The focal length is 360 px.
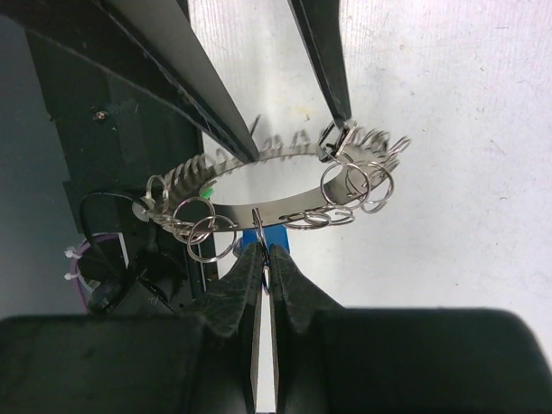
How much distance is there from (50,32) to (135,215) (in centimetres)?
33.3

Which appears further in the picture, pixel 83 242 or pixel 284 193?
pixel 83 242

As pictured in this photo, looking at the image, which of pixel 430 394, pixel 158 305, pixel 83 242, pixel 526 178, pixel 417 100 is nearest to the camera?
pixel 430 394

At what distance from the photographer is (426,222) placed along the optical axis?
39.0cm

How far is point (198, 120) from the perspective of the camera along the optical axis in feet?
0.364

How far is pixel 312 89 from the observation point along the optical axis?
34.1 centimetres

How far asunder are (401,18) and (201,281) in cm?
35.0

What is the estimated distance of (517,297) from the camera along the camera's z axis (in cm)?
42.3

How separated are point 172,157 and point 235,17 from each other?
151mm

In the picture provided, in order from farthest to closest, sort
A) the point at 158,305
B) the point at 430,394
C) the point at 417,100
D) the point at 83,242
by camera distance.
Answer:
the point at 83,242 → the point at 417,100 → the point at 158,305 → the point at 430,394

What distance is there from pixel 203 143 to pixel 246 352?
1.066 feet

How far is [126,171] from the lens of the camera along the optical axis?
382mm

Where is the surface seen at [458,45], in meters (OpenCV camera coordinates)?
(0.165, -0.146, 0.320)

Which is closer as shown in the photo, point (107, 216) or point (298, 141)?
point (298, 141)

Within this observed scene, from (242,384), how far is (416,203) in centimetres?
35.8

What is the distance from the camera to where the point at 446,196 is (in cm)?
37.7

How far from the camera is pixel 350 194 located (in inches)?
6.49

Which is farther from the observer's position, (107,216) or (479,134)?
(107,216)

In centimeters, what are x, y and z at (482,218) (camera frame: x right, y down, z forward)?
(22.4, 1.2, 38.5)

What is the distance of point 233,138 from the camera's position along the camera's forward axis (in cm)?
12.1

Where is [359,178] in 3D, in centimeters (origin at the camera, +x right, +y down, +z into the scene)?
(3.9, -1.3, 16.8)

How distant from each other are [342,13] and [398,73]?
0.075 metres

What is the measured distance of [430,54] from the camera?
324 mm
